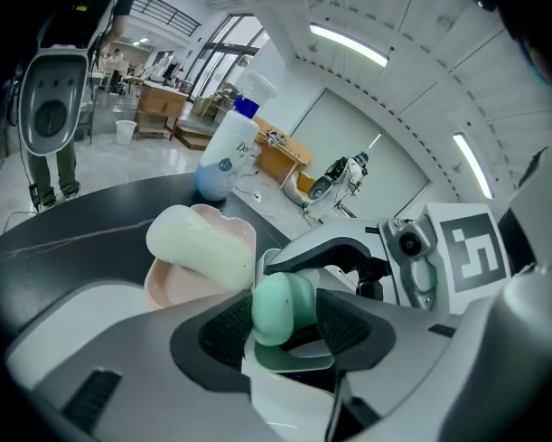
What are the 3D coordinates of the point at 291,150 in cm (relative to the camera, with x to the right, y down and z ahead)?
(34.9, -166.6, 300.8)

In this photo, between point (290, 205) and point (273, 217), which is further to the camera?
point (290, 205)

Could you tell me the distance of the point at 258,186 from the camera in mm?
2333

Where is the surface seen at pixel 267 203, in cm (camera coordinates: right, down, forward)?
(-12.6, -26.4, 209.3)

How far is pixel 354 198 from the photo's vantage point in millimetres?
3132

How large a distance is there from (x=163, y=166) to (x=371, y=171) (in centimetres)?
394.0

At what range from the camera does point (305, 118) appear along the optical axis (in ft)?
9.509

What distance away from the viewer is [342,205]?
3.298 meters

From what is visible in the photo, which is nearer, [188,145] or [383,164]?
[188,145]

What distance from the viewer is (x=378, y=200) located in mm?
2899

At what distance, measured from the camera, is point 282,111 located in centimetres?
289.1

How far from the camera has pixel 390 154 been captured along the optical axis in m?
2.447

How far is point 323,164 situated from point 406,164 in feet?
6.812

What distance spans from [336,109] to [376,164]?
63.79 inches

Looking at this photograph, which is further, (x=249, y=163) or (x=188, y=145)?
(x=249, y=163)

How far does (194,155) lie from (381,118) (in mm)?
3853

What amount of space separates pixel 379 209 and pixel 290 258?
3.891 metres

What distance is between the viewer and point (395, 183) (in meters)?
2.620

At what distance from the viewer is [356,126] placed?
100.25 inches

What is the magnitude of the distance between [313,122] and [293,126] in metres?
0.520

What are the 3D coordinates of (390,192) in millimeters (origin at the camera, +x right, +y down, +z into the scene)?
(2827, -734, 2724)
